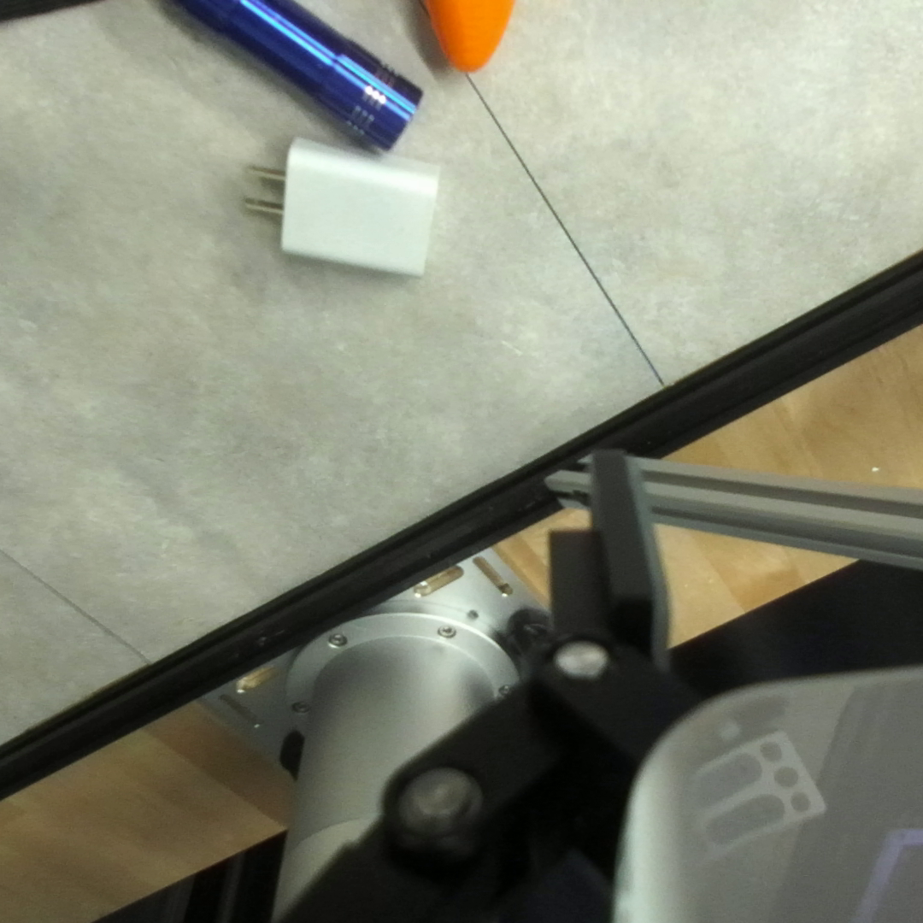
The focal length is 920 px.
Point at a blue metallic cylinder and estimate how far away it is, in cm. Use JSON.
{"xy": [371, 97], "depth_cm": 30.9}
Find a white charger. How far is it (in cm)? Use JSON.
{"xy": [354, 209], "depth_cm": 32.5}
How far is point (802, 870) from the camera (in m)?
0.068
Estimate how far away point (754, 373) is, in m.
0.389
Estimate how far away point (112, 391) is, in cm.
38.7
